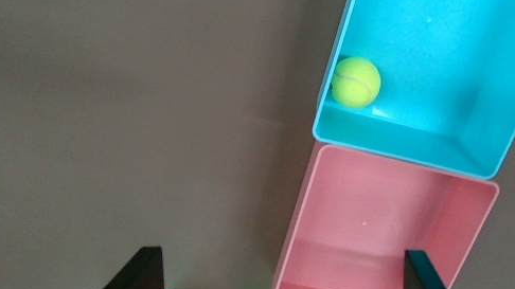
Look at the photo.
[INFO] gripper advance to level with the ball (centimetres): 35
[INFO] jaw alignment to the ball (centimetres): 6 to the right, 5 up
